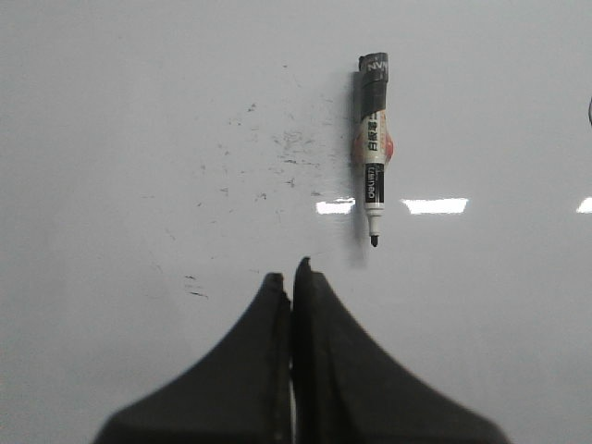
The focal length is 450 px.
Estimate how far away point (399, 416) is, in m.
0.061
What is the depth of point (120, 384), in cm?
33.0
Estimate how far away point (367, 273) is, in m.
0.340
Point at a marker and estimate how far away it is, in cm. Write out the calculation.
Pixel: (375, 139)
Endpoints: (370, 54), (380, 217)
Apparent span = √((380 - 370)² + (217 - 54)²) = 163 px
True span ≈ 11.8 cm
Depth = focal length × true span / apparent span = 450 × 11.8 / 163 = 32.6 cm
